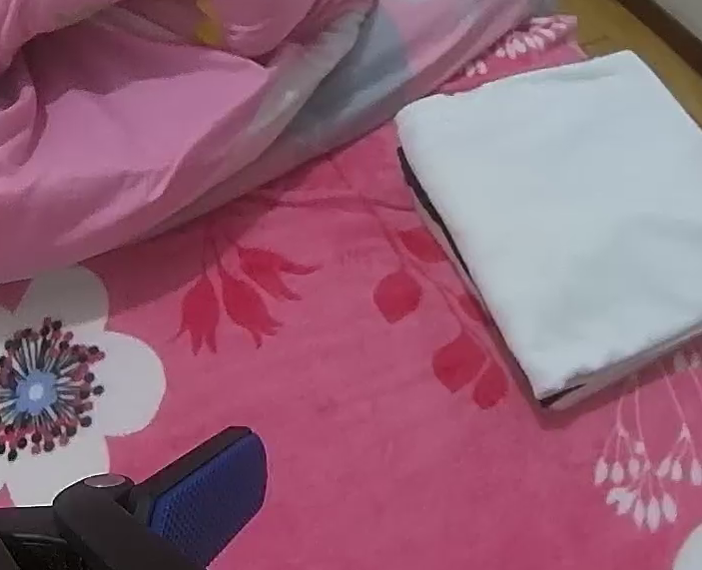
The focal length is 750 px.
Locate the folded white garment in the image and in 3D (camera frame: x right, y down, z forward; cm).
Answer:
(599, 216), at (20.7, -5.8, 60.8)

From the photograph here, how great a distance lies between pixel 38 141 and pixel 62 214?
7.8cm

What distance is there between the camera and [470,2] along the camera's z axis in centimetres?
80.4

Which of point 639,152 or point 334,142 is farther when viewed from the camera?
point 334,142

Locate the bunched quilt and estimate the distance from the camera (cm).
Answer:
(99,26), 66.2 cm

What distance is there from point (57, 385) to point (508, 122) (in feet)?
1.581

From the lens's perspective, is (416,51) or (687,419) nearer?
(687,419)

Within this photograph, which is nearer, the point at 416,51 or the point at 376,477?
the point at 376,477

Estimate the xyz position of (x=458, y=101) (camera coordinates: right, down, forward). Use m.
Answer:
(0.098, -0.172, 0.688)

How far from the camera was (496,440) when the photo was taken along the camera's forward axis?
59.9 centimetres

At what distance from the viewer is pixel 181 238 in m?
0.738

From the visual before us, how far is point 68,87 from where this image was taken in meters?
0.664

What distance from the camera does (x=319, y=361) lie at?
25.81 inches

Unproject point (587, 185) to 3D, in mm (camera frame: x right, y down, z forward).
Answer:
(202, -87, 625)

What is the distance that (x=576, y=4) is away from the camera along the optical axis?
1.675 meters

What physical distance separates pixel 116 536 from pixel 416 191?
2.029ft

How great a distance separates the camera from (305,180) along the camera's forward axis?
2.504 ft

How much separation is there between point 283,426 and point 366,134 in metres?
0.331

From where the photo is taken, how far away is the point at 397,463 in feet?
1.955
